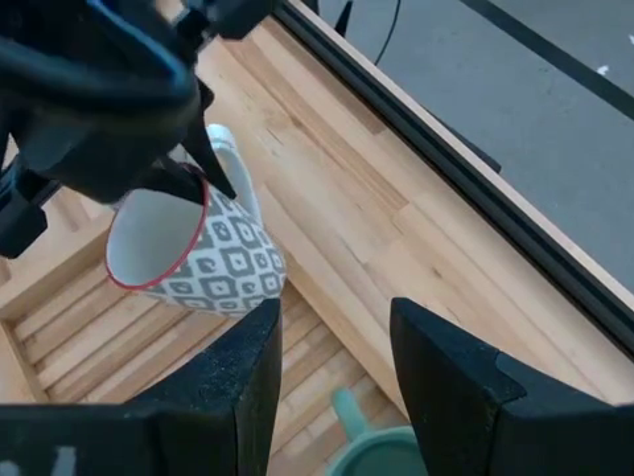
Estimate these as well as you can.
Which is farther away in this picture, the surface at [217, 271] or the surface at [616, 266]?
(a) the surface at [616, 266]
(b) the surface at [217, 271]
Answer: (a)
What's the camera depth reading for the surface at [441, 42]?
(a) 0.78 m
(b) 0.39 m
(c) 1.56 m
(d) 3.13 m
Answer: (c)
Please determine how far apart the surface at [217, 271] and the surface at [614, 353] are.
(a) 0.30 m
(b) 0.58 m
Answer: (a)
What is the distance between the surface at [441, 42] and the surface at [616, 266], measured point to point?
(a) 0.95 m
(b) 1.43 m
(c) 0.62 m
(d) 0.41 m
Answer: (a)
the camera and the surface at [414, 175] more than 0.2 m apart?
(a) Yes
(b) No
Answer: (a)
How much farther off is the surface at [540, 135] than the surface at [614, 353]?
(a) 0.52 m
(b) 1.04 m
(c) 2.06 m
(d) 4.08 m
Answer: (b)
